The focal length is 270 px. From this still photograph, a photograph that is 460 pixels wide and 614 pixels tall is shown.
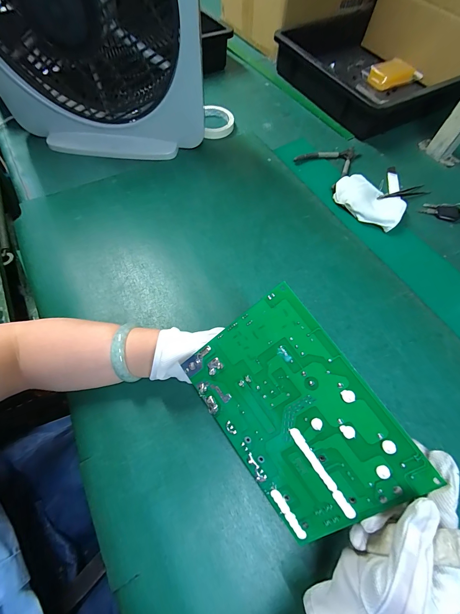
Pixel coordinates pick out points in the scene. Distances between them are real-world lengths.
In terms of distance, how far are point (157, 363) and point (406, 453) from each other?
0.778ft

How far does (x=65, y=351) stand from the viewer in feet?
0.973

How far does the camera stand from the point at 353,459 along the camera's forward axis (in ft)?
0.737

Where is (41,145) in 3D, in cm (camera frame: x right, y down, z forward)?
(-37.7, -32.2, 53.4)

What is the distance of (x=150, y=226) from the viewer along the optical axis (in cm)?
46.5

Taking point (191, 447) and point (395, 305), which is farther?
point (395, 305)

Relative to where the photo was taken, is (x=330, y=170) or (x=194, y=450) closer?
(x=194, y=450)

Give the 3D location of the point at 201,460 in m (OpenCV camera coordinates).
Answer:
(-0.033, 0.179, 0.311)

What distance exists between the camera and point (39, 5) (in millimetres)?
353

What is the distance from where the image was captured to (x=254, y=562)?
0.889 feet

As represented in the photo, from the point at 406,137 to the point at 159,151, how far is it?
0.564m

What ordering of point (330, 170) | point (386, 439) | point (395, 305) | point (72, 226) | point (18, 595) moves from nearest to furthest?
point (386, 439)
point (18, 595)
point (395, 305)
point (72, 226)
point (330, 170)

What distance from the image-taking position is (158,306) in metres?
0.396

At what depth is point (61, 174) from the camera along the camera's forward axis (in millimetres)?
502

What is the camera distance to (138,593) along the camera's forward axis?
0.259m

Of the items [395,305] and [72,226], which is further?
[72,226]

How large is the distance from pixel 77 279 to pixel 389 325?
47.3 centimetres

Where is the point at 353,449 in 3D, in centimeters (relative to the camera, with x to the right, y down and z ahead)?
(10.3, 12.0, 22.4)

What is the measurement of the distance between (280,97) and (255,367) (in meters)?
0.723

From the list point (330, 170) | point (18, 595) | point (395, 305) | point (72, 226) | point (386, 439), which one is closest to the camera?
point (386, 439)

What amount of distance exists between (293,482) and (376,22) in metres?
1.092

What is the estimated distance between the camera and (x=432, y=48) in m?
0.705

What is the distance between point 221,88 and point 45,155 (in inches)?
17.36
